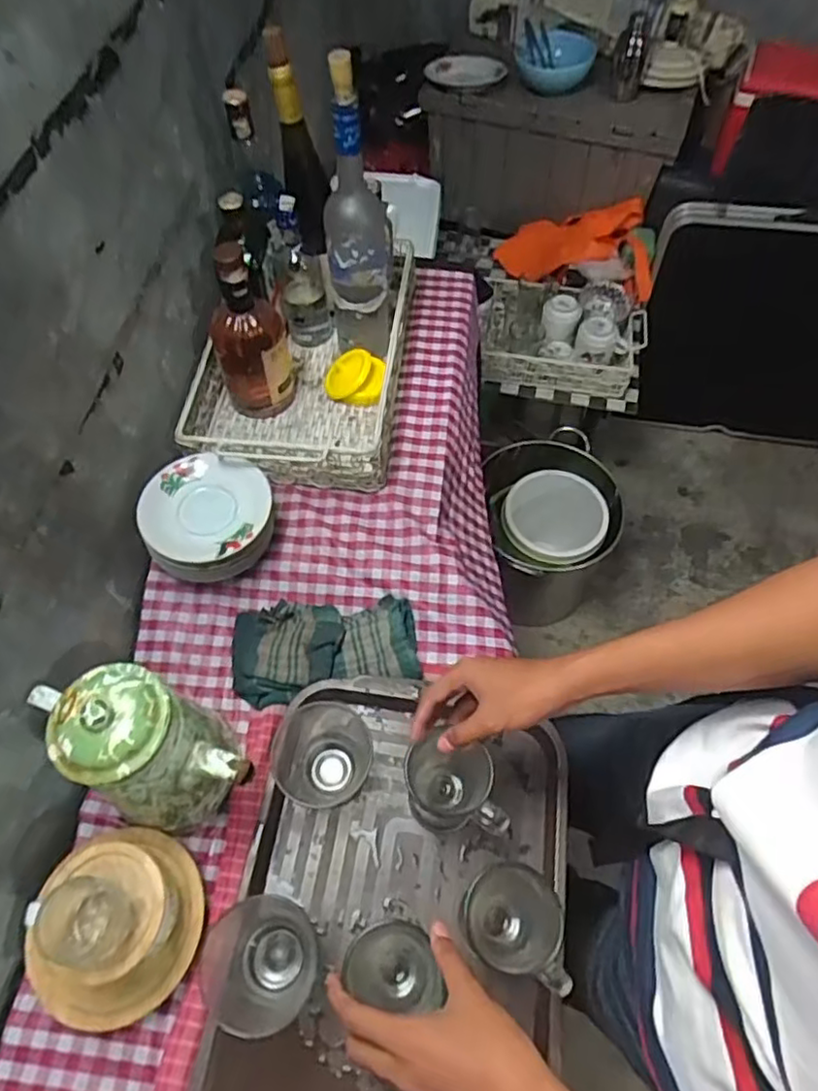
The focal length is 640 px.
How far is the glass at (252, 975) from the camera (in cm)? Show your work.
Edges: (258, 894), (258, 1040)
True span ~ 12.5 cm
Apparent span = 1040 - 894 = 146 px
Distance = focal length * true span / apparent span = 640 * 12.5 / 146 = 54.8 cm
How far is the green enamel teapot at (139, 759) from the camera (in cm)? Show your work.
Edges: (33, 687), (216, 814)
True span ~ 20.3 cm
Apparent span = sqrt((216 - 33)**2 + (814 - 687)**2) = 223 px
Distance = focal length * true span / apparent span = 640 * 20.3 / 223 = 58.3 cm
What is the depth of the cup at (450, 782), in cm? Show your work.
Edges: (437, 728), (437, 833)
True span ~ 9.8 cm
Apparent span = 833 - 728 = 105 px
Distance = focal length * true span / apparent span = 640 * 9.8 / 105 = 59.7 cm
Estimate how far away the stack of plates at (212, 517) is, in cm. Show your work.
Edges: (135, 517), (274, 517)
True span ~ 16.6 cm
Apparent span = 274 - 135 = 139 px
Distance = focal length * true span / apparent span = 640 * 16.6 / 139 = 76.4 cm
